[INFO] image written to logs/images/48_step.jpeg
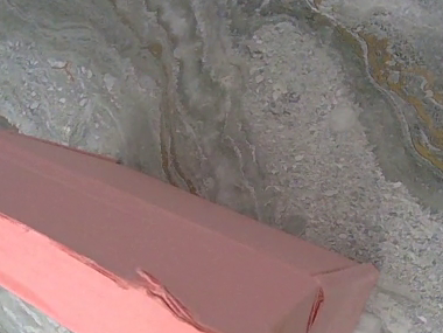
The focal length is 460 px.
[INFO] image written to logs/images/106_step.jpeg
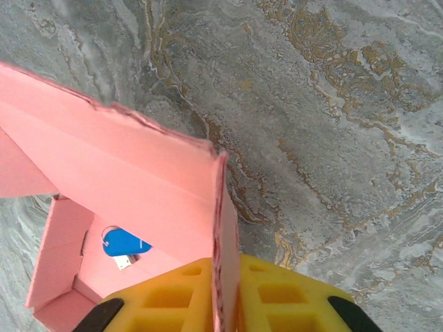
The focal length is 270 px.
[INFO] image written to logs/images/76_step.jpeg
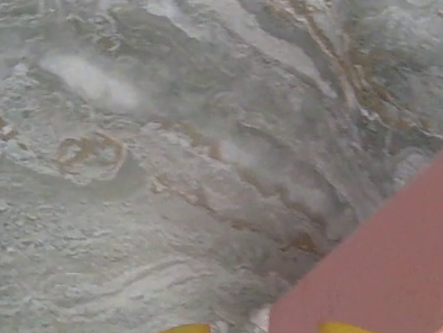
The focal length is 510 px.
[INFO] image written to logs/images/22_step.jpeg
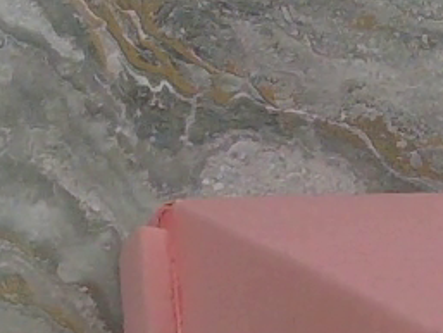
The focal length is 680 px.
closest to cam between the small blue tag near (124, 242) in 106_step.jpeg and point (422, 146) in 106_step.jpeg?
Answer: point (422, 146) in 106_step.jpeg
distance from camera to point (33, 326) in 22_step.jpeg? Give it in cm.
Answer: 16.9 cm
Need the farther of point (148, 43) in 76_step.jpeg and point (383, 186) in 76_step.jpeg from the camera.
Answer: point (383, 186) in 76_step.jpeg
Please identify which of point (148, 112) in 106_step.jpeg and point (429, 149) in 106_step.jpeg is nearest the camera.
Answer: point (429, 149) in 106_step.jpeg
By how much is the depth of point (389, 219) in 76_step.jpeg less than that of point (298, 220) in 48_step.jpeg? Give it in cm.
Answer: 7.2 cm
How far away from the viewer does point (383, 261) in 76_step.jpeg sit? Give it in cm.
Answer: 14.0 cm
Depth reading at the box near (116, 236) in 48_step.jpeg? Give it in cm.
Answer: 11.9 cm
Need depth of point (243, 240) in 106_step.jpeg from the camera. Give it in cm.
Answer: 19.7 cm
